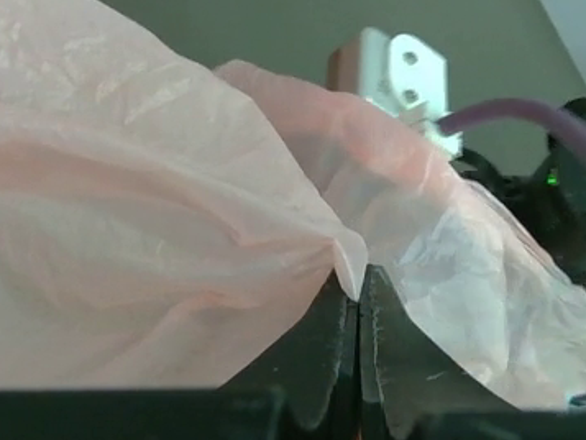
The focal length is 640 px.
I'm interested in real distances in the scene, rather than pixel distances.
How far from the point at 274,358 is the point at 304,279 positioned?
67mm

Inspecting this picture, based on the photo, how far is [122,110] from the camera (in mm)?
179

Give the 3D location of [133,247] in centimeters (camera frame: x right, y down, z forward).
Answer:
(-4.2, 0.7, 17.7)

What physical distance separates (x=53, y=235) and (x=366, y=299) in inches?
3.88

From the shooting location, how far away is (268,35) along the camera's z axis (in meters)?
0.488

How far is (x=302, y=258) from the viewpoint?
0.159m

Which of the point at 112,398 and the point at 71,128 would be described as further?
the point at 71,128

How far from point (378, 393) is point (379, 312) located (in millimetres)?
35

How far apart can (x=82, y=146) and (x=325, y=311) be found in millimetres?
91

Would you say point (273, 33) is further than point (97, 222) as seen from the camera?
Yes

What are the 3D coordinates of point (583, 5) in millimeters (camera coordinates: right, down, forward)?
(336, -248, 703)

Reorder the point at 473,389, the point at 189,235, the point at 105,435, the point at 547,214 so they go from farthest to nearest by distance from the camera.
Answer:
the point at 547,214 → the point at 189,235 → the point at 473,389 → the point at 105,435

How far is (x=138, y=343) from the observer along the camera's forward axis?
0.580 ft

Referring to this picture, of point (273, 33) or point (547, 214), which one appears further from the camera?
point (273, 33)

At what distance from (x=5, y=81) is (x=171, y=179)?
5.8 cm

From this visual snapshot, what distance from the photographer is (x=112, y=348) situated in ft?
0.593

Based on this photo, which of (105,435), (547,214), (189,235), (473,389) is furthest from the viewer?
(547,214)

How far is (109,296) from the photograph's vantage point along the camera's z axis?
0.601ft

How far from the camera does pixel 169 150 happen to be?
0.573 feet

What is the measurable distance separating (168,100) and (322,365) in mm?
110

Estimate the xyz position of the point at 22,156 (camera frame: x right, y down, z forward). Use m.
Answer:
(-0.072, -0.017, 0.178)

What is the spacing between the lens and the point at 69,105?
18.2 cm

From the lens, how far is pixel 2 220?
0.184 m
